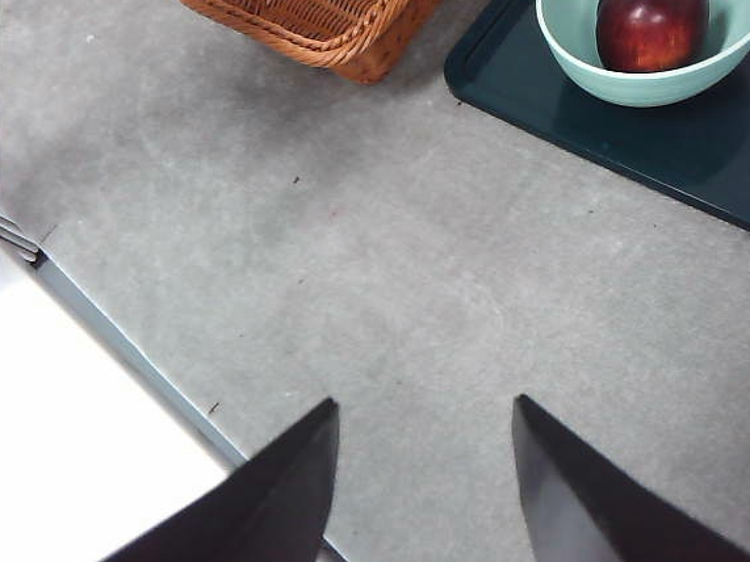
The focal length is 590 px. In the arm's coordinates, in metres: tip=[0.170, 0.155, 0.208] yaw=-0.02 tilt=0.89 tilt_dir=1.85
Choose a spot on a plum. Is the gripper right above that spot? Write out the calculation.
Plum: at (652, 15)
Spot straight below the gripper: (556, 507)
Offset right in the picture: about 0.076 m
Offset up in the picture: about 0.227 m
Picture right, in the arm's axes = (cos(yaw), sin(yaw)) = (cos(-0.02), sin(-0.02)) = (1.000, -0.020)
Picture up, in the arm's axes = (-sin(yaw), cos(yaw)) = (0.020, 1.000)
Move = offset right * picture right + offset up * picture up = 0.076 * (1.000, -0.020) + 0.227 * (0.020, 1.000) = (0.081, 0.225) m
New position = tip + move = (0.170, 0.155) + (0.081, 0.225) = (0.251, 0.380) m
Length of the move = sqrt(0.081^2 + 0.225^2) = 0.239 m
Lined up (within 0.02 m)? 0.239 >= 0.02, so no
